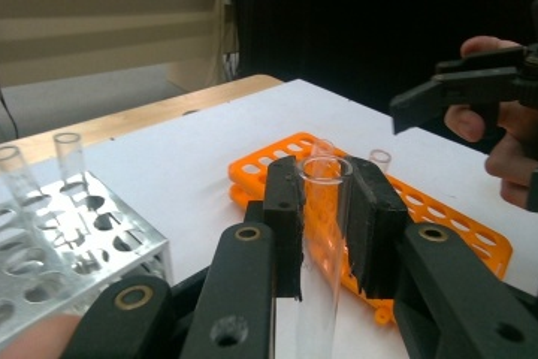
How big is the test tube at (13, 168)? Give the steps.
Physical size ≈ 3.4 cm
Edge pixels: (0, 148), (32, 197)
Apparent size = √((32 - 0)² + (197 - 148)²) = 59 px
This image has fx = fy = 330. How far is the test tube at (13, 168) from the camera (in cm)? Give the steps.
Depth = focal length · physical size / apparent size = 330 · 3.4 / 59 = 19.0 cm
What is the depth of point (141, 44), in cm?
154.5
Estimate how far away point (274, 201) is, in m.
0.083
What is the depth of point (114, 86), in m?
2.125
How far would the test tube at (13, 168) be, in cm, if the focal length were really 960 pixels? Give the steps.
Depth = focal length · physical size / apparent size = 960 · 3.4 / 59 = 55.3 cm
